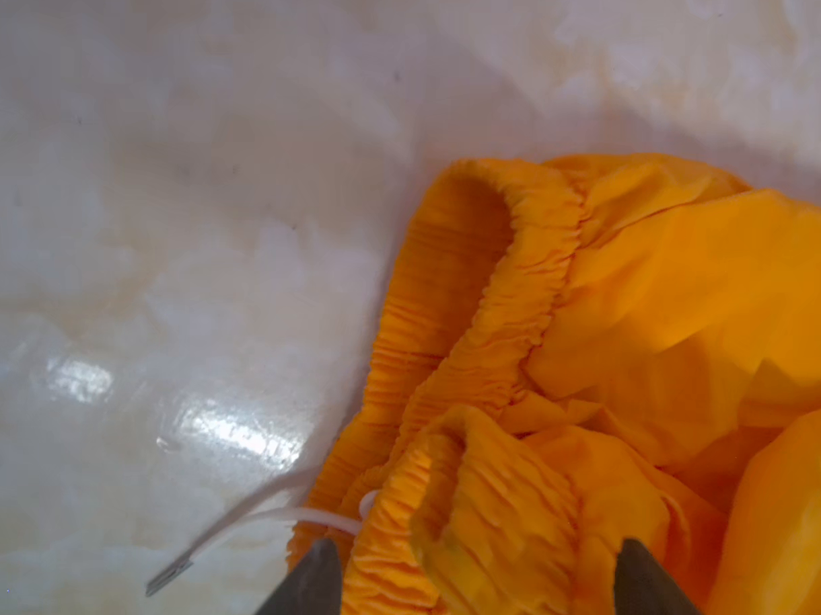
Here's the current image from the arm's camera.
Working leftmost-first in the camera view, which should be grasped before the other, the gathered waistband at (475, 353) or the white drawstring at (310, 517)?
the white drawstring
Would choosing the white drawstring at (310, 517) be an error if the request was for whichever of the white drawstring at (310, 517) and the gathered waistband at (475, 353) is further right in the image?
yes
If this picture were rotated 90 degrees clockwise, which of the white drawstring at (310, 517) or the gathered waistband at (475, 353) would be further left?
the white drawstring
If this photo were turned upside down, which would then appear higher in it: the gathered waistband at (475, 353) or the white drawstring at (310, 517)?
the white drawstring
